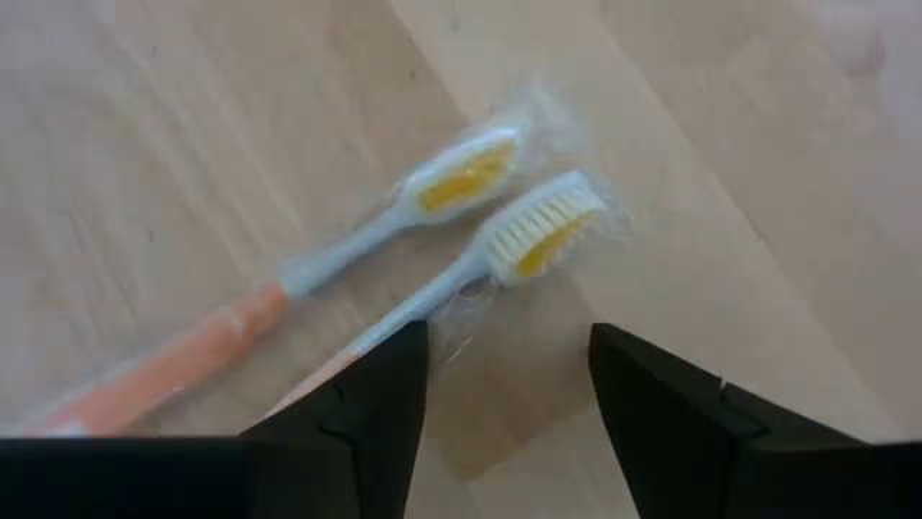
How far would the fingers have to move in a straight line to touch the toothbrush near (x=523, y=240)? about 2.5 centimetres
